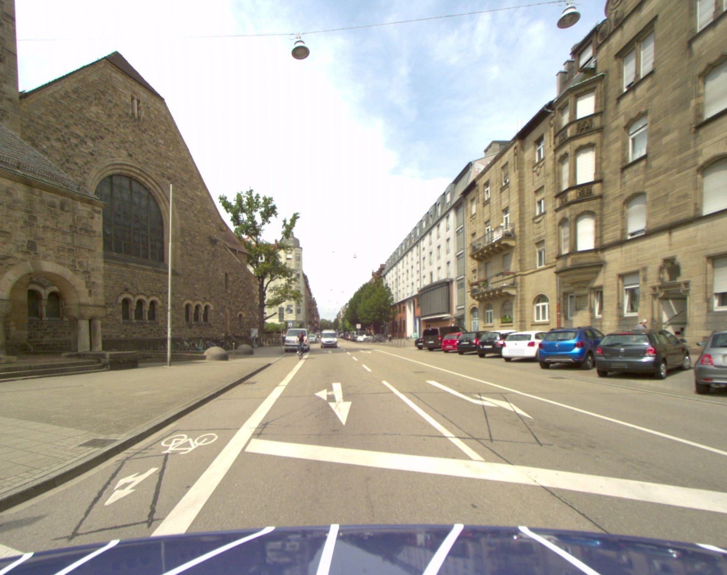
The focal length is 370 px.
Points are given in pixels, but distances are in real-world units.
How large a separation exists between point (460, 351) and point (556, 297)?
6.99 metres

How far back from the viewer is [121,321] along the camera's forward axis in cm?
2202

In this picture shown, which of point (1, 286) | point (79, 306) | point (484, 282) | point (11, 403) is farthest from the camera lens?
point (484, 282)

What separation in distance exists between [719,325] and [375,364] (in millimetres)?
13421

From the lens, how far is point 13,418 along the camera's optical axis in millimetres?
6136

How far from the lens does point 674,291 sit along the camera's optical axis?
55.7 feet

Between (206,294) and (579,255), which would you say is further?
(206,294)

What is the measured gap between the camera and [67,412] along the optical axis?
666 cm

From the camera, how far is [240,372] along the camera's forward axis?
13.9 meters

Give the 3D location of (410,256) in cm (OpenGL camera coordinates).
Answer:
(782, 507, -6702)

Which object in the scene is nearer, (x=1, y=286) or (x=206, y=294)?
(x=1, y=286)

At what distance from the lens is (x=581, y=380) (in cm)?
1275

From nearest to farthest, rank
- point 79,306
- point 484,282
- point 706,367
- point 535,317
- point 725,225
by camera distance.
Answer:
1. point 706,367
2. point 79,306
3. point 725,225
4. point 535,317
5. point 484,282

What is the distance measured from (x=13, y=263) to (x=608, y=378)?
19702 mm

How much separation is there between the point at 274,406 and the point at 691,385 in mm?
11669

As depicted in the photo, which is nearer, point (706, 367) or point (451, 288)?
point (706, 367)

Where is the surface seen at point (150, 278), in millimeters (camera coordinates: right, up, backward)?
(-14731, 531, -24380)

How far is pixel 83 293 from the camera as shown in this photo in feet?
44.1

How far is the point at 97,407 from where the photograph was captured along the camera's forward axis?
23.8 ft

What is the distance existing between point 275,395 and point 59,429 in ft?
15.7

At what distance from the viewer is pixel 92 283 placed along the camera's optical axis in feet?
45.6

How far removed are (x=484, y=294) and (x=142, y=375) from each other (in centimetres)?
2740

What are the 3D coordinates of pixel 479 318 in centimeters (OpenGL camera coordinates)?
(1070, -312, -3518)
